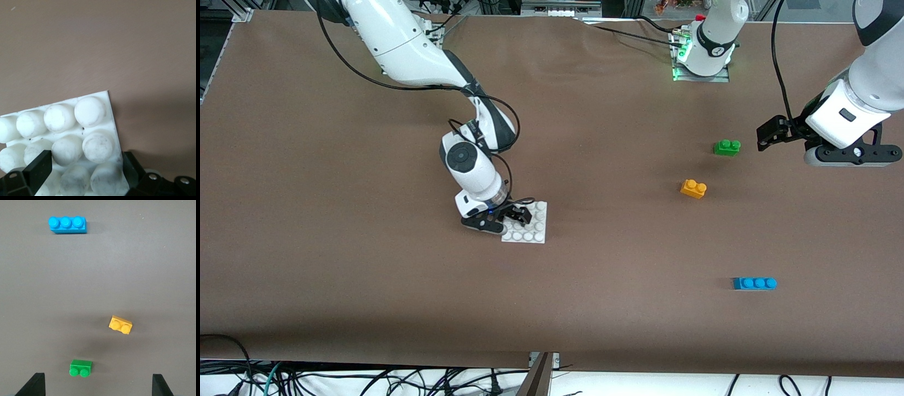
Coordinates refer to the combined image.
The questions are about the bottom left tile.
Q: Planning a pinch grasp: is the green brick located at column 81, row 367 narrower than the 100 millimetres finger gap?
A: Yep
